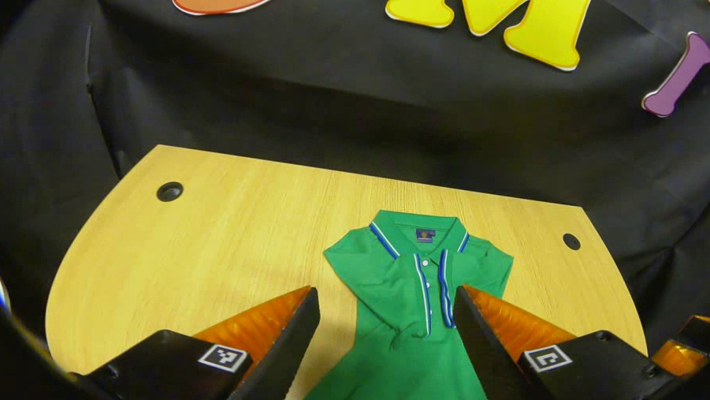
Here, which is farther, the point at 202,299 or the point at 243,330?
the point at 202,299

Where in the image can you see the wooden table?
(220, 243)

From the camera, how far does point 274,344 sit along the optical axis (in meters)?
0.087

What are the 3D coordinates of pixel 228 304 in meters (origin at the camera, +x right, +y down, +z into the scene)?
(-0.166, 0.147, 0.267)

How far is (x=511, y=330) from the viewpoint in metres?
0.083

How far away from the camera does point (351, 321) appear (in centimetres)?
27.6

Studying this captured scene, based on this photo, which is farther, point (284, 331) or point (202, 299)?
point (202, 299)

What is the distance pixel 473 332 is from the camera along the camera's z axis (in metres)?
0.098

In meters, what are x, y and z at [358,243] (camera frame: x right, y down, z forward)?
(0.004, 0.072, 0.363)

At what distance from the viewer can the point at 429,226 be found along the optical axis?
15.50 inches

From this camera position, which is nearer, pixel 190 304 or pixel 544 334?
pixel 544 334

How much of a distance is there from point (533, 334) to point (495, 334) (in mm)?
18

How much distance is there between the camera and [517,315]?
9.3cm

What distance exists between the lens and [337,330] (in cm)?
26.5

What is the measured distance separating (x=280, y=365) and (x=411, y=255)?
28.8cm

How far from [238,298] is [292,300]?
0.205 metres

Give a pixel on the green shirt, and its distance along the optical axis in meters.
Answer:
[406,377], 0.211 meters

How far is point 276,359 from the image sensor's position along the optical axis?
0.265ft

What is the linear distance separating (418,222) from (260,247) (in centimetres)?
24.9
